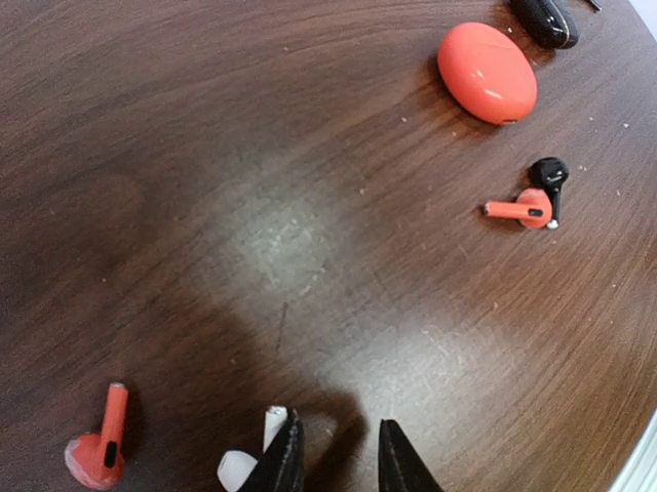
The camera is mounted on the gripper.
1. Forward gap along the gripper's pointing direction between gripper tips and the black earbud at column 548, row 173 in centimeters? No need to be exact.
Along the tool axis, the black earbud at column 548, row 173 sits beyond the tool tip by 7 centimeters.
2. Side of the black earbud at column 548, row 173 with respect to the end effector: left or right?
To reach the black earbud at column 548, row 173, the hand has to go right.
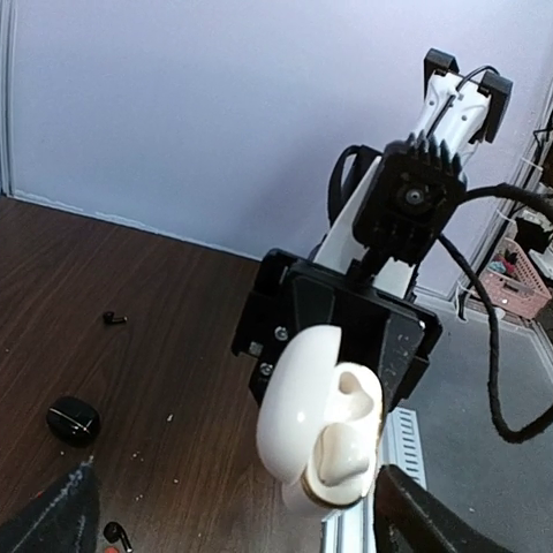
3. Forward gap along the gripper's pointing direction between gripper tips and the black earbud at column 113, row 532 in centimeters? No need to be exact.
Along the tool axis, the black earbud at column 113, row 532 sits beyond the tool tip by 11 centimeters.
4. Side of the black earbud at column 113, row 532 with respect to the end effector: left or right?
To reach the black earbud at column 113, row 532, the hand has to go left.
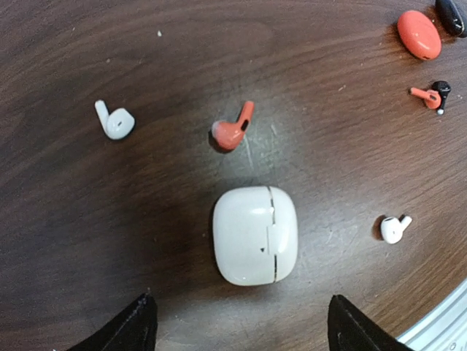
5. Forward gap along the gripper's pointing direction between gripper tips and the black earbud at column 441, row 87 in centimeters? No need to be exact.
Along the tool axis, the black earbud at column 441, row 87 sits beyond the tool tip by 12 centimeters.
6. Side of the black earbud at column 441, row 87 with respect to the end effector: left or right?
To reach the black earbud at column 441, row 87, the hand has to go right.
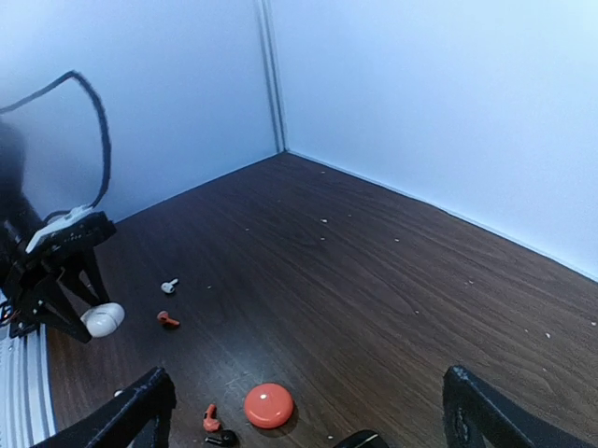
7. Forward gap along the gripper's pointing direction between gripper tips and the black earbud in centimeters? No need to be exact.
Along the tool axis, the black earbud sits beyond the tool tip by 9 centimeters.
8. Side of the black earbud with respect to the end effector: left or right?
To reach the black earbud, the hand has to go left.
